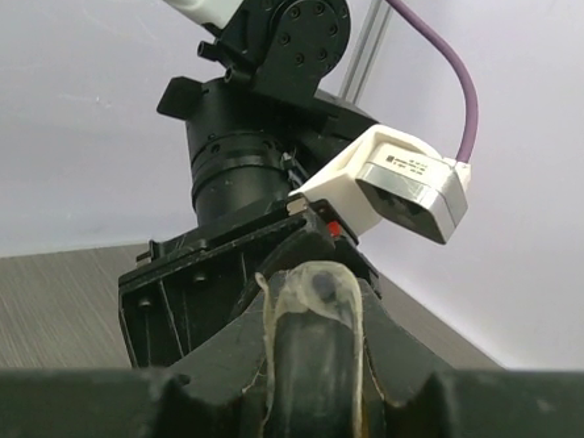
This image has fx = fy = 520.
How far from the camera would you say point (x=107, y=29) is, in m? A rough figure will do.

Approx. 0.61 m.

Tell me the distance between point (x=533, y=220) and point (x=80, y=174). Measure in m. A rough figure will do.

Approx. 0.62 m.

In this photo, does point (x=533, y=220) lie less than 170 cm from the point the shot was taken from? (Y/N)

Y.

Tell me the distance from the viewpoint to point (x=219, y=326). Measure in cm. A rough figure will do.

Approx. 22 cm.

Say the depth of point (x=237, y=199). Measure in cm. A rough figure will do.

Approx. 25 cm.

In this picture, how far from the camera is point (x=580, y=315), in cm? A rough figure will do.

Approx. 67 cm.

